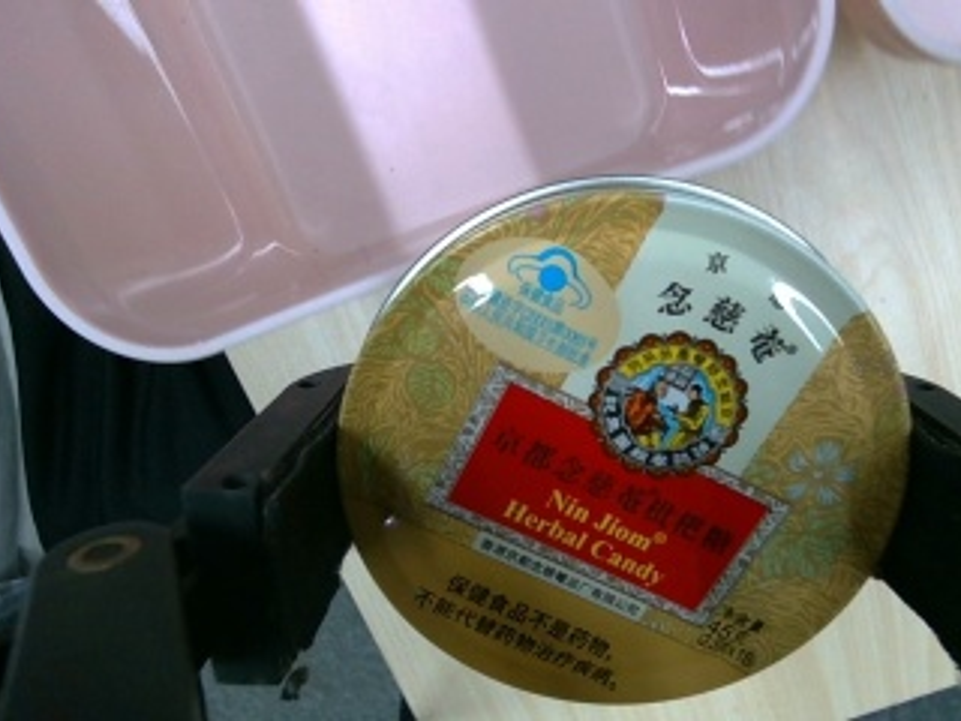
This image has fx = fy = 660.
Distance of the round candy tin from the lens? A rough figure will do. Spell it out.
Sixty-nine millimetres.
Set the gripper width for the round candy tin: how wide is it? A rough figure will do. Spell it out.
Sixty-one millimetres.
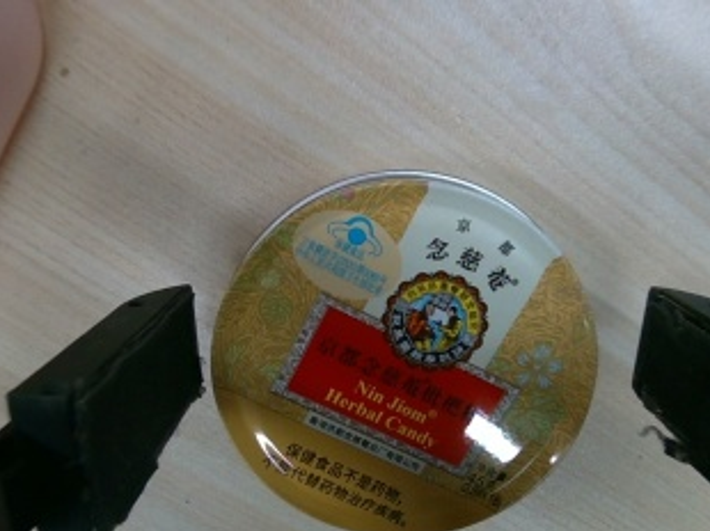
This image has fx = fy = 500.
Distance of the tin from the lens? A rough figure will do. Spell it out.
Eighty-nine millimetres.
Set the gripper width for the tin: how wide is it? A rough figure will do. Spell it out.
Sixty-nine millimetres.
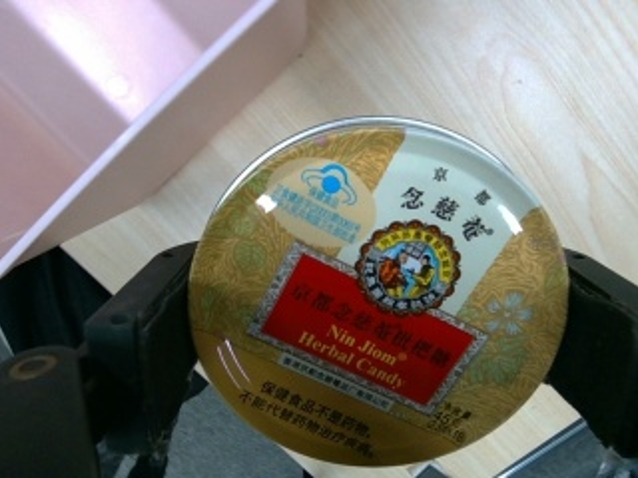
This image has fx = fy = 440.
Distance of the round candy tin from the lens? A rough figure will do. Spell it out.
Sixty-nine millimetres.
